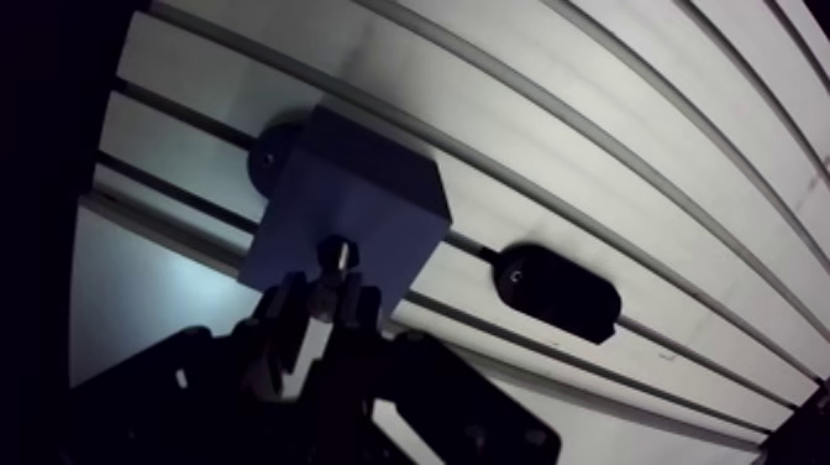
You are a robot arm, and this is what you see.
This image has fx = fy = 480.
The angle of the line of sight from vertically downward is 30 deg.
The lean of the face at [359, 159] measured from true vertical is 0 deg.
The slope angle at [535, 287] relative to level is 9 deg.
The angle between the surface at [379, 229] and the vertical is 88 deg.
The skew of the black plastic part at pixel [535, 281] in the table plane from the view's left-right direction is 28 deg.
